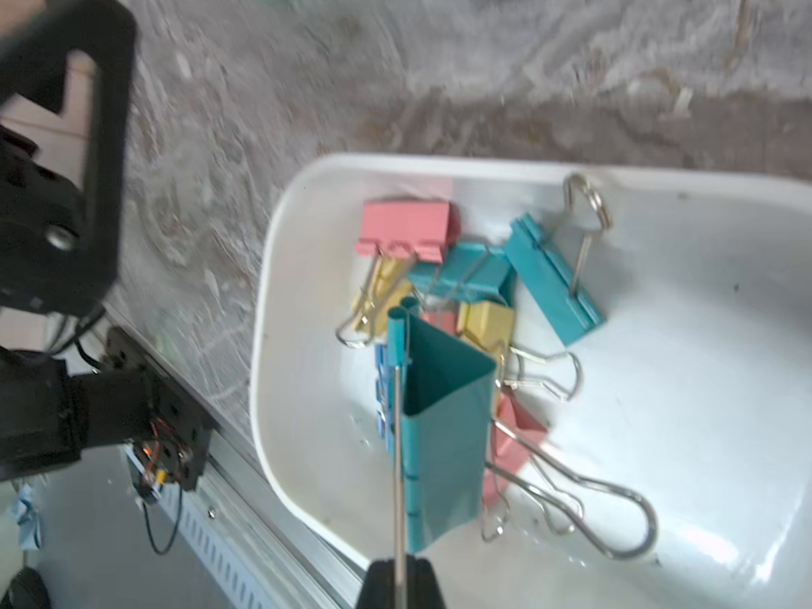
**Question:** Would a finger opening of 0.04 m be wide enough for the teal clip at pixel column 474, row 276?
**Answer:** Yep

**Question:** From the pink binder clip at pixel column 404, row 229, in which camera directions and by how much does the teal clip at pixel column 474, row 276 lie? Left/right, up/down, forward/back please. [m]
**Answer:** 0.033 m right, 0.023 m down, 0.017 m back

